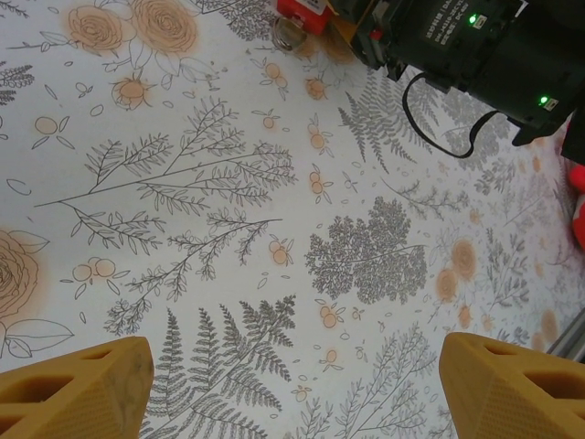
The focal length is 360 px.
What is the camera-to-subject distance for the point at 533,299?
41.9 centimetres

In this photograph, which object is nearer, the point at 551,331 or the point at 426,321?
the point at 426,321

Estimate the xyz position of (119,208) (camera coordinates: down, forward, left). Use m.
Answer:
(-0.006, 0.193, 0.091)

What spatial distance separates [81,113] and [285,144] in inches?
5.07

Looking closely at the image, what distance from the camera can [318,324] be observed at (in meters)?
0.25

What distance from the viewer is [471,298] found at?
13.88 inches

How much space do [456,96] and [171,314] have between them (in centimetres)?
37.6

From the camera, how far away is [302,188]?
261 mm

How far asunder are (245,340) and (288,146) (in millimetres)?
136

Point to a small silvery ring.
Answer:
[286, 35]

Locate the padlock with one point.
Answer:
(300, 9)

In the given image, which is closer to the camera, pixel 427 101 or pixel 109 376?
pixel 109 376

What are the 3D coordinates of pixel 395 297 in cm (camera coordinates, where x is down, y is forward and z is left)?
(6.4, 29.5, -8.8)

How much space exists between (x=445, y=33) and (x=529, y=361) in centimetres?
20.3

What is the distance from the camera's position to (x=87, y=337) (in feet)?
0.57

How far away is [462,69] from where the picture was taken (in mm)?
218

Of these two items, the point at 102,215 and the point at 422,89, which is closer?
the point at 102,215

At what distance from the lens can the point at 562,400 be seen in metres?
0.06

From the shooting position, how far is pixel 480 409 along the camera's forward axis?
7.6 centimetres
